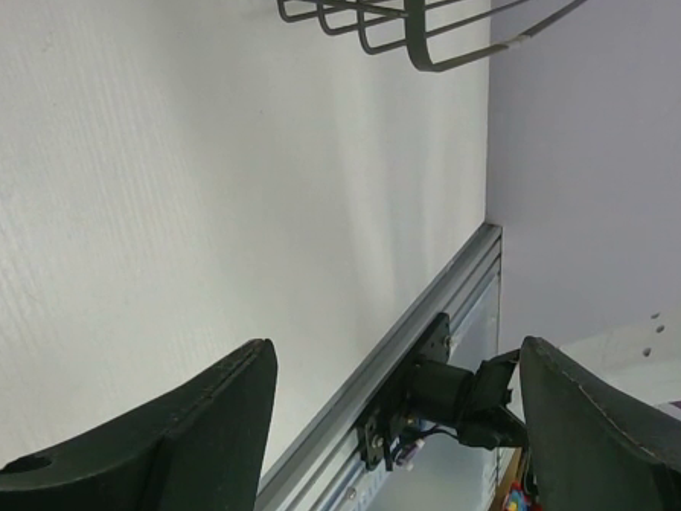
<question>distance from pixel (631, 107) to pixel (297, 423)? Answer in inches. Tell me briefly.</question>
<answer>Roughly 20.6 inches.</answer>
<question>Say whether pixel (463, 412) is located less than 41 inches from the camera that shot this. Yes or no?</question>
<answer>yes</answer>
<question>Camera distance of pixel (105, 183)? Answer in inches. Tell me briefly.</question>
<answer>Close to 10.9 inches.</answer>
